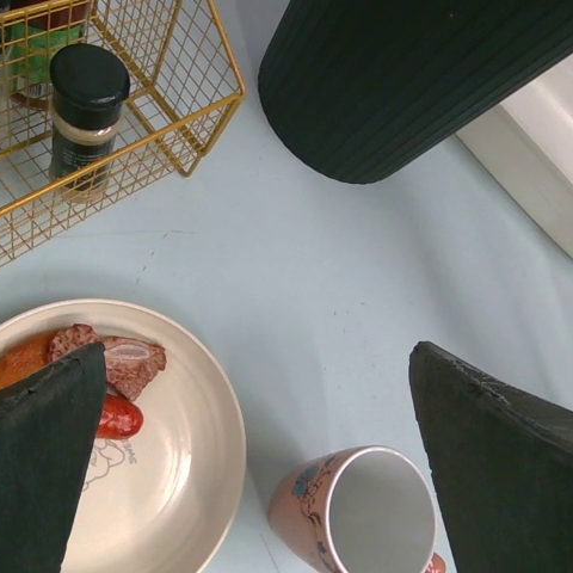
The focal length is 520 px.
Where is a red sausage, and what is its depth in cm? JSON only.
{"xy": [119, 424], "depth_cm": 32.8}
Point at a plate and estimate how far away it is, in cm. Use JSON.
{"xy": [165, 476], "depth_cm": 35.2}
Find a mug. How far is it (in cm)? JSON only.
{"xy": [352, 506], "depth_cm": 36.6}
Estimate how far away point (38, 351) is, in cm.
32.5
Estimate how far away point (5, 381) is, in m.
0.315
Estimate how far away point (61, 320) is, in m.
0.341
